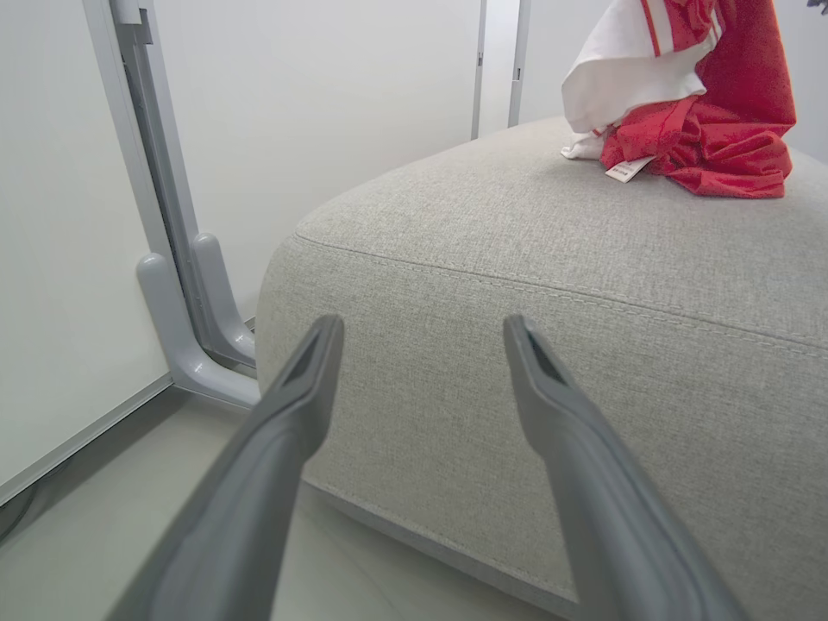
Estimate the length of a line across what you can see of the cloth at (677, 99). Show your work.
Physical span: about 16.1 cm
Edges: (563, 99), (792, 99)
Apparent span = 792 - 563 = 229 px
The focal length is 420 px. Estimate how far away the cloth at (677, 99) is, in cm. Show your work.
Depth = focal length * physical span / apparent span = 420 * 16.1 / 229 = 29.5 cm
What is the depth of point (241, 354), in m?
0.613
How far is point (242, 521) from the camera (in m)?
0.060
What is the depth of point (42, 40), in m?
0.357
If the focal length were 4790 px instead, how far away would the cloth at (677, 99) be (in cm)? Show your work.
Depth = focal length * physical span / apparent span = 4790 * 16.1 / 229 = 336.8 cm
